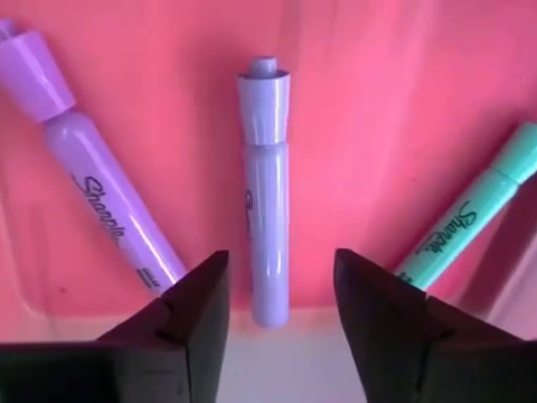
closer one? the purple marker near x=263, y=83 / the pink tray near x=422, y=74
the purple marker
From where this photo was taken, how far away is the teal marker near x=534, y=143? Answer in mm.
150 mm
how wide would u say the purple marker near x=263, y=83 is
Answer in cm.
1.7 cm
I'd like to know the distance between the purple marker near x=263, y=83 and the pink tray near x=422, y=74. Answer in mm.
69 mm
